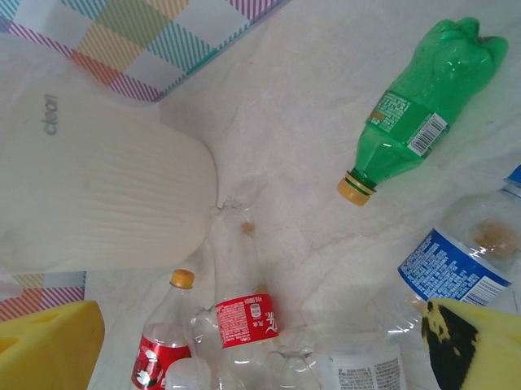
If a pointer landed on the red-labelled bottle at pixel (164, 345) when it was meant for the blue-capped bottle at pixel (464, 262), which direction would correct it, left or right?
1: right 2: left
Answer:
1
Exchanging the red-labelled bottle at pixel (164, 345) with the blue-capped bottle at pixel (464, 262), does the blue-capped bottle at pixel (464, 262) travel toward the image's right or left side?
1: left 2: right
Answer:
1
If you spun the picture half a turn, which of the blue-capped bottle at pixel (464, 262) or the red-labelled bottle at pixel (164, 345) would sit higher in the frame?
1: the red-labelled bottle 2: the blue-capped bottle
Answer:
1
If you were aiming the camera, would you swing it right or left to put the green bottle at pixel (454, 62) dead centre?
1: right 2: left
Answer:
1
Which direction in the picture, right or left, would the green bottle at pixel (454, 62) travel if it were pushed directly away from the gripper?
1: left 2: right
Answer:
2
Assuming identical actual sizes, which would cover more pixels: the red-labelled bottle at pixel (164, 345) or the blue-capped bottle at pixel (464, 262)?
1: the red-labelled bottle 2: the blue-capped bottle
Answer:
2
